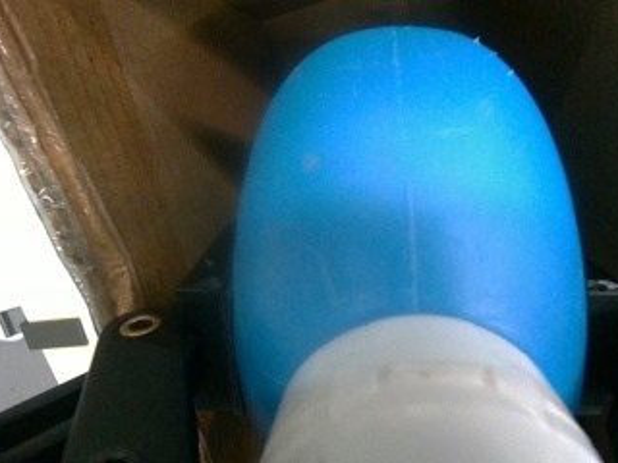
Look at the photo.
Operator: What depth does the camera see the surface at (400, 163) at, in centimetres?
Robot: 6.6 cm
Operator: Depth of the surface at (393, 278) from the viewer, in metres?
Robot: 0.065 m
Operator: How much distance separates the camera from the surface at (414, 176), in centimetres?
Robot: 6.5 cm
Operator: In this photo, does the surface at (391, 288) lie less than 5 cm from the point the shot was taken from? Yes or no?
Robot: No
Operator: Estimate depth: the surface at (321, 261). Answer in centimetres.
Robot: 6.8 cm
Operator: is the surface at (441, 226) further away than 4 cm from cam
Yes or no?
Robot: Yes
